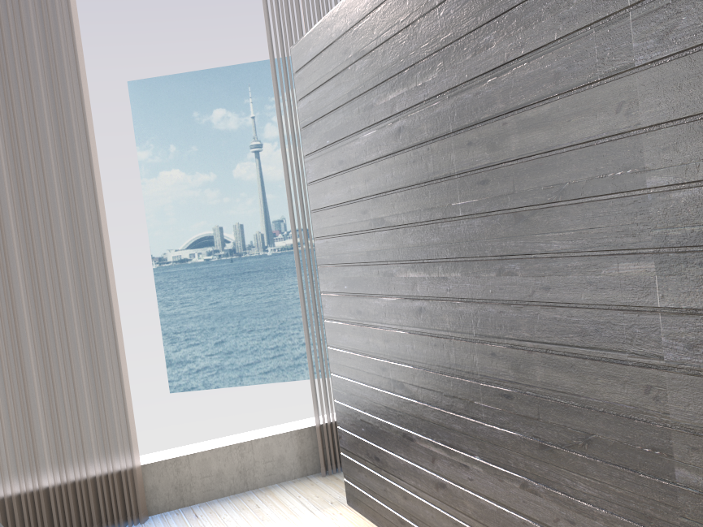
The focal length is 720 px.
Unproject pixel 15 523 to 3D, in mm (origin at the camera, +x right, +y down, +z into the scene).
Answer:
(-1533, 1185, 3249)

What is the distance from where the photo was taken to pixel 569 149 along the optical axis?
1.73 metres

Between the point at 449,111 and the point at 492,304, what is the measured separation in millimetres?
591

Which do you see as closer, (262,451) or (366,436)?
(366,436)

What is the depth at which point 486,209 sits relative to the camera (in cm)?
206

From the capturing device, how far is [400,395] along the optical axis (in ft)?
8.93

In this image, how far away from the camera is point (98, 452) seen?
11.1 ft

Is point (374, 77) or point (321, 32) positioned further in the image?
point (321, 32)

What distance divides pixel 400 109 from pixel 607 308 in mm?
1083

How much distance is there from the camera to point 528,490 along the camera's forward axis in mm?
2033

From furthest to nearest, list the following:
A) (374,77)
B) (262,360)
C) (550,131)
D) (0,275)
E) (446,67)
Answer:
1. (262,360)
2. (0,275)
3. (374,77)
4. (446,67)
5. (550,131)

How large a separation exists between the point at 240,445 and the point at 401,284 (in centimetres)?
162

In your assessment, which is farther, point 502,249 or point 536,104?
point 502,249

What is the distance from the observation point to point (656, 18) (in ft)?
4.75

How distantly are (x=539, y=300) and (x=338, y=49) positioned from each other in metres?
1.44

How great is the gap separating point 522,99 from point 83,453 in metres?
2.61

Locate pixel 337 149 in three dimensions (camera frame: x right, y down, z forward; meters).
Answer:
(-0.06, -0.47, 2.96)

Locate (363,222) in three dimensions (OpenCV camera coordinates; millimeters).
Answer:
(48, -162, 2819)

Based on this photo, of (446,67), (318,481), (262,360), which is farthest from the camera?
(262,360)

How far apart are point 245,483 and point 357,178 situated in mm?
1830

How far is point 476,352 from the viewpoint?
7.19 ft

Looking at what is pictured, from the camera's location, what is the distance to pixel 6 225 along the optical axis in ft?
10.7

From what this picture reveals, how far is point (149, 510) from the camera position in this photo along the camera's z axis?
3.54 metres
